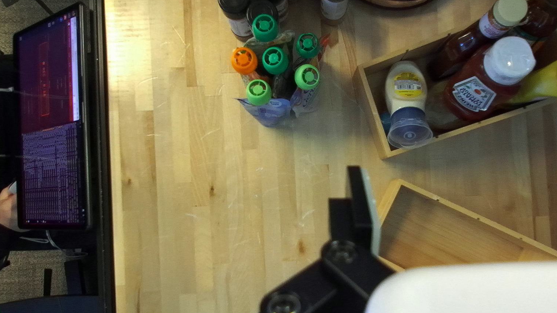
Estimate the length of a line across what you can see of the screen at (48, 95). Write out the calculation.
Physical size ≈ 34.9 cm
Endpoints: (46, 20), (53, 226)
Size in pixels = √((53 - 46)² + (226 - 20)²) = 206 px
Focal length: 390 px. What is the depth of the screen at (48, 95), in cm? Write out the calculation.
Distance from the camera = focal length · physical size / size in pixels = 390 · 34.9 / 206 = 66.1 cm
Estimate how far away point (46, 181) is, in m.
0.657
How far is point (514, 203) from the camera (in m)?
0.647
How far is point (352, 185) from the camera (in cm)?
12.9
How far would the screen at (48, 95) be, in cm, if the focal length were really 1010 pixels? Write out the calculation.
Distance from the camera = focal length · physical size / size in pixels = 1010 · 34.9 / 206 = 171.1 cm
